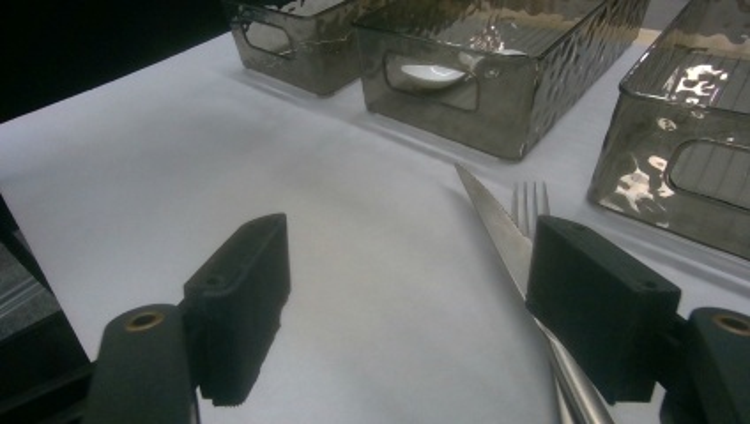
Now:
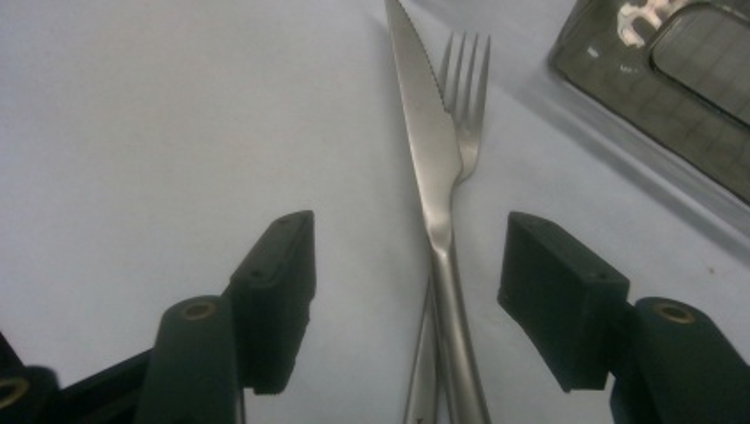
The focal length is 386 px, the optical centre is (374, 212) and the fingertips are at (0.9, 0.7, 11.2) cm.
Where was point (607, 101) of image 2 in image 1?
[647, 219]
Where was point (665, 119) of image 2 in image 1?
[701, 224]
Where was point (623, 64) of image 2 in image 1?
[649, 192]
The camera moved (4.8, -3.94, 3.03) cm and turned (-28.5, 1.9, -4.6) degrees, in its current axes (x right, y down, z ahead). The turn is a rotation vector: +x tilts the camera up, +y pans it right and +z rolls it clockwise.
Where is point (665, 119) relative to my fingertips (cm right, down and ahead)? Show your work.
In image 1: (701, 224)
Lens distortion: small
Corrected for the turn = (701, 224) rotated by (28.5, -1.9, 4.6) degrees = (716, 50)
Parallax in y = 50 - 119 = -69 px
Pixels from centre = 50 - 212 = -162 px
Depth = (focal length · move down - pixels from centre · move ahead) / parallax = (386 · (-3.94) - (-162) · 3.03) / (-69) = (-1520.84 - (-490.86)) / (-69) = -1029.98 / (-69) = 14.9 cm
Right of the camera ≈ 11.4 cm
Down from the camera ≈ -3.6 cm
Offset = (right, down, depth) - fingertips = (11.4, -3.6, 14.9) - (0.9, 0.7, 11.2) = (10.5, -4.3, 3.7) cm
Would closing now pinch that exact spot? no
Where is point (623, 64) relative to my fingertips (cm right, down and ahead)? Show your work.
In image 1: (649, 192)
Lens distortion: small
Corrected for the turn = (649, 192) rotated by (28.5, -1.9, 4.6) degrees = (678, 6)
Parallax in y = 6 - 64 = -58 px
Pixels from centre = 6 - 212 = -206 px
Depth = (focal length · move down - pixels from centre · move ahead) / parallax = (386 · (-3.94) - (-206) · 3.03) / (-58) = (-1520.84 - (-624.18)) / (-58) = -896.66 / (-58) = 15.5 cm
Right of the camera ≈ 10.2 cm
Down from the camera ≈ -6.0 cm
Offset = (right, down, depth) - fingertips = (10.2, -6.0, 15.5) - (0.9, 0.7, 11.2) = (9.3, -6.7, 4.3) cm
Would closing now pinch that exact spot? no
